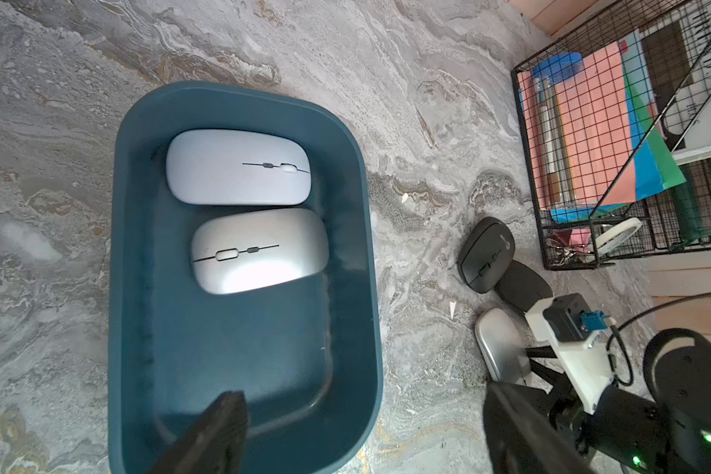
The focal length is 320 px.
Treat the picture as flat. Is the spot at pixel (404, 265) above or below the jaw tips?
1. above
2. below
1
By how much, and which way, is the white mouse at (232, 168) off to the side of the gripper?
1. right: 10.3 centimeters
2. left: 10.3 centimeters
2
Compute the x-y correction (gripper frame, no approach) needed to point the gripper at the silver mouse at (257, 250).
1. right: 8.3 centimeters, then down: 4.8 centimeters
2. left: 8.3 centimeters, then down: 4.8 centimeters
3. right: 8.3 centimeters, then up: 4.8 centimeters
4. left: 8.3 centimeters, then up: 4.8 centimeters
2
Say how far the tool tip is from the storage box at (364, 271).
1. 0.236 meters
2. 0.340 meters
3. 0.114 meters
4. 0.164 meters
4
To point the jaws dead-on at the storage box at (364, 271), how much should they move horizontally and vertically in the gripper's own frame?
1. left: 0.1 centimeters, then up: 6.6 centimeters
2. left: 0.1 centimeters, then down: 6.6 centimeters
2
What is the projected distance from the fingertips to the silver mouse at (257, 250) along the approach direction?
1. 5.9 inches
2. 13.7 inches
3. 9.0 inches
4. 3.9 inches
1
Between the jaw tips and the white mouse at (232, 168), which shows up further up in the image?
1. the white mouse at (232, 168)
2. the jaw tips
1
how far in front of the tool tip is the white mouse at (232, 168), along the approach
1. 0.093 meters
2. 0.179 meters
2
